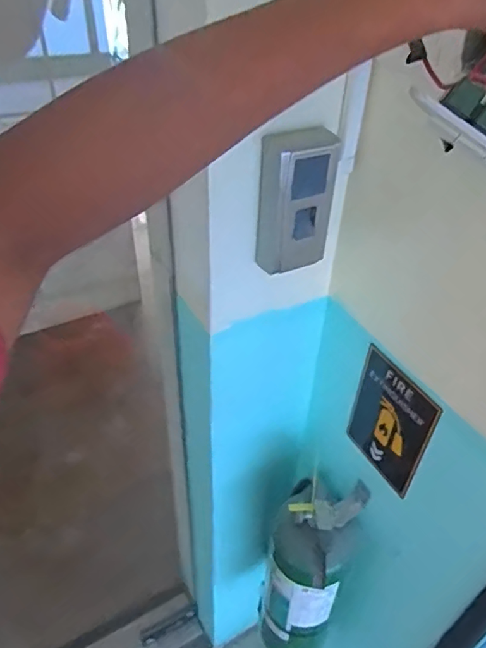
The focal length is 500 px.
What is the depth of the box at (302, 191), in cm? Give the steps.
Endpoints: (301, 129), (294, 270)
Actual size ≈ 15.4 cm
Size in pixels = sqrt((301 - 294)^2 + (270 - 129)^2) = 141 px
Distance = focal length * actual size / size in pixels = 500 * 15.4 / 141 = 54.6 cm
